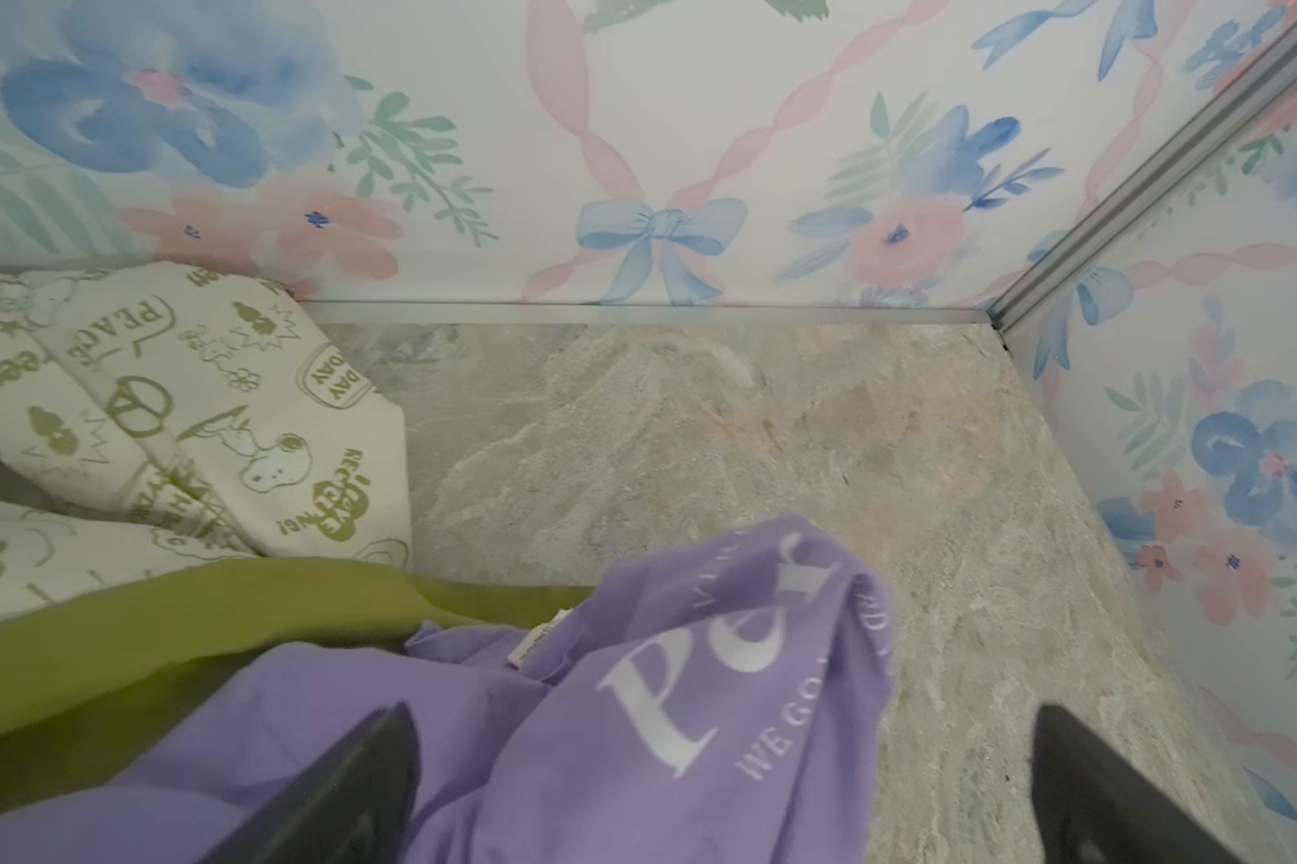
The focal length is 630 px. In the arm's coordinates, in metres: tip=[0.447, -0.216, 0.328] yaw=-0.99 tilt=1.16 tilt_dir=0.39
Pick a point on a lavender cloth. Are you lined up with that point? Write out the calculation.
Lavender cloth: pixel (648, 776)
Where the gripper would land if lowered straight down: (541, 826)
Gap right in the image ≈ 0.029 m
Gap up in the image ≈ 0.012 m
Image right, in the arm's axes = (cos(yaw), sin(yaw)) = (cos(-0.99), sin(-0.99)) = (0.549, -0.836)
Image up, in the arm's axes = (-sin(yaw), cos(yaw)) = (0.836, 0.549)
Move = gap right * image right + gap up * image up = 0.029 * (0.549, -0.836) + 0.012 * (0.836, 0.549) = (0.026, -0.018) m
Goal = tip + move = (0.447, -0.216) + (0.026, -0.018) = (0.473, -0.234) m
Length of the move = sqrt(0.026^2 + (-0.018)^2) = 0.032 m
Lined up (within 0.02 m)? 0.032 >= 0.02, so no
